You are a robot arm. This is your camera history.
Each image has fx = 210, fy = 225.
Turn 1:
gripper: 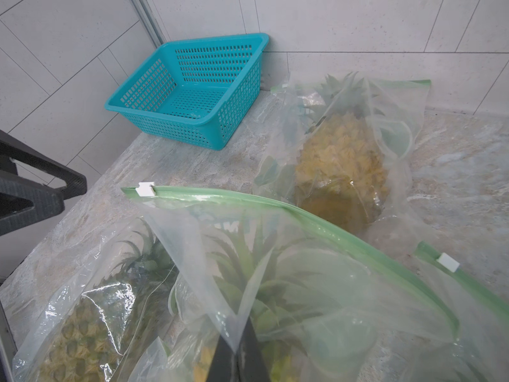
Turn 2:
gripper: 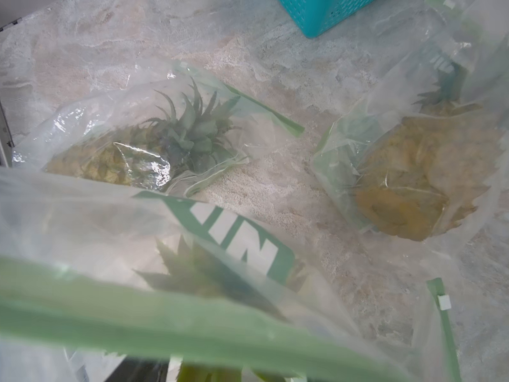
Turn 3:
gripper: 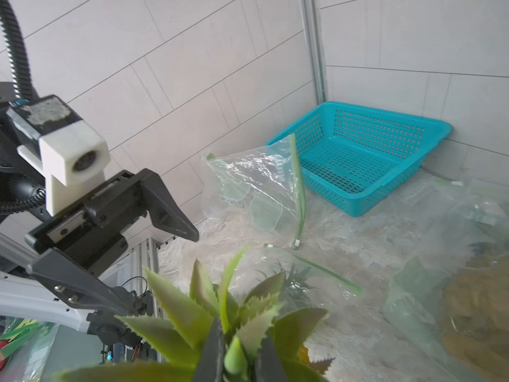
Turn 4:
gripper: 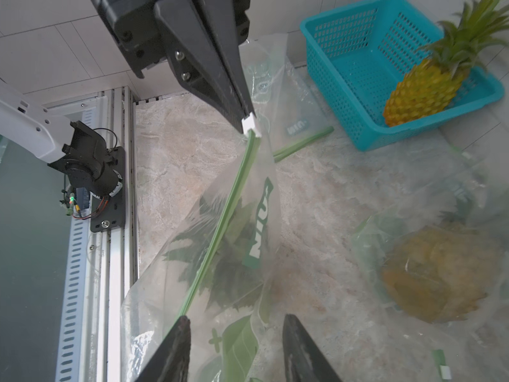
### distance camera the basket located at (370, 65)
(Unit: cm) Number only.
62.8

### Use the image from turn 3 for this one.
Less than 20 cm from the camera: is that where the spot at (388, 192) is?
no

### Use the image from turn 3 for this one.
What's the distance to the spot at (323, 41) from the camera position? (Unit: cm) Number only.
60.5

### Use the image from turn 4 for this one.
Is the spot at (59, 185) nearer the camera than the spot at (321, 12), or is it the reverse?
spot at (59, 185)

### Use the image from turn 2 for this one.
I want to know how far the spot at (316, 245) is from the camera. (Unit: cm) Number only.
31.0

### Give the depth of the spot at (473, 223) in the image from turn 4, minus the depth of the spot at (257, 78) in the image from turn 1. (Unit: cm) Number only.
-13.9

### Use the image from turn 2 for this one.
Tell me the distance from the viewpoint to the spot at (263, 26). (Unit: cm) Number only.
38.2

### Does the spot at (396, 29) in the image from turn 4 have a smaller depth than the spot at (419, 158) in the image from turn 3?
no

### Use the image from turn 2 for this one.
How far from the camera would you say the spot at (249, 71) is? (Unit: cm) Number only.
36.4

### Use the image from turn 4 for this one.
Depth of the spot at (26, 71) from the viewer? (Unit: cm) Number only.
52.5

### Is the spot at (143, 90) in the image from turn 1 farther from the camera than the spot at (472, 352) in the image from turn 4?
yes

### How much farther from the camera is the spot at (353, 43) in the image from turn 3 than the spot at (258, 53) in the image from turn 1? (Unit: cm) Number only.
10.7

